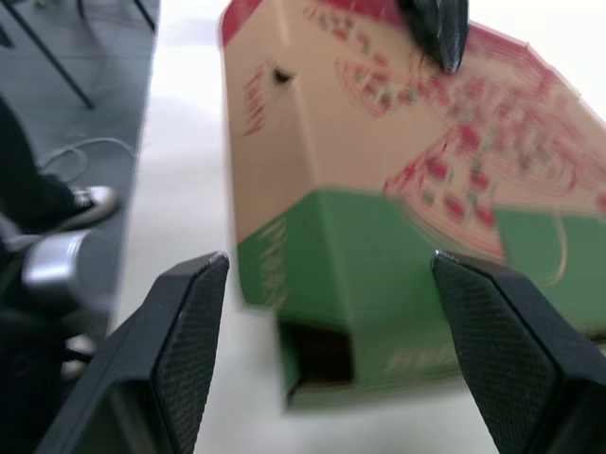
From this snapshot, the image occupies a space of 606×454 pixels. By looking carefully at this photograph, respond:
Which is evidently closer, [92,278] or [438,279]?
[438,279]

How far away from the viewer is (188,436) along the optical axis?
0.069 metres

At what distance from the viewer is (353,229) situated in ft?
0.338

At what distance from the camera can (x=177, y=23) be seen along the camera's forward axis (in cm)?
36.0

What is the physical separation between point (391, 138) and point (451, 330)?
7.1 cm

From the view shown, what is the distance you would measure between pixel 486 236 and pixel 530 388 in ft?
0.232

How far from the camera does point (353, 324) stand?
3.42 inches

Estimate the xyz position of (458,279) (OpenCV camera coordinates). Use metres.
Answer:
(0.039, 0.013, 0.092)

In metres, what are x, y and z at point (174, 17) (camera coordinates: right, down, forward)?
(-0.127, -0.209, 0.367)

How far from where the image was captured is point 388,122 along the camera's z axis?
0.140 m

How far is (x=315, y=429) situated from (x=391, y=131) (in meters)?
0.132

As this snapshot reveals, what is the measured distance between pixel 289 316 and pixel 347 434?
98mm

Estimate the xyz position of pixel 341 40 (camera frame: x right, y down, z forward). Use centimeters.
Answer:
(1.7, -8.1, 15.9)

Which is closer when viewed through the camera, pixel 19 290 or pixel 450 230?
pixel 450 230

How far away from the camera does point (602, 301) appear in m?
0.128

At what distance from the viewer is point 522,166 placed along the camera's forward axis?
15.8 centimetres

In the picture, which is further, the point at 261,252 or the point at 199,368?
the point at 261,252

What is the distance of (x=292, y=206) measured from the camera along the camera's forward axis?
0.111m

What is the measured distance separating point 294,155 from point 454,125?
80mm

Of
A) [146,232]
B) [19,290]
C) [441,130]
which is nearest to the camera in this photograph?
[441,130]

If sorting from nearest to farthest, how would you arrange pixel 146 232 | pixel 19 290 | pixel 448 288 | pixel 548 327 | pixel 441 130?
pixel 548 327
pixel 448 288
pixel 441 130
pixel 146 232
pixel 19 290

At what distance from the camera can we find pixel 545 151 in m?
0.175
